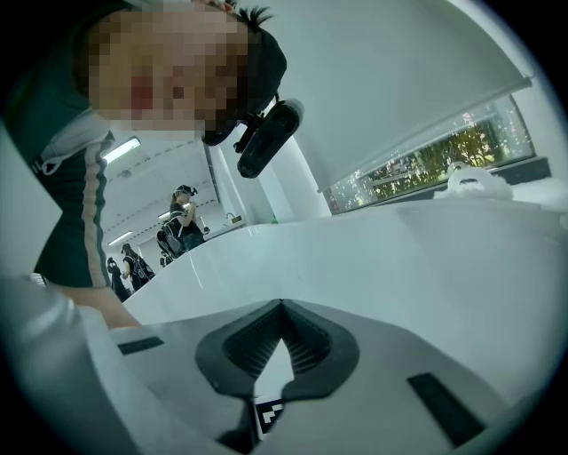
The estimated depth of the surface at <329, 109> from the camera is 0.4 m.
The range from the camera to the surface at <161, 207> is 3.0 m.
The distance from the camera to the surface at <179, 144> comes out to 1.9 m.
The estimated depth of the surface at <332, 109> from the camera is 0.4 m.
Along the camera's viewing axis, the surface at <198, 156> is 2.4 m out.
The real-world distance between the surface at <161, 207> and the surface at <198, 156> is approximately 2.0 m.
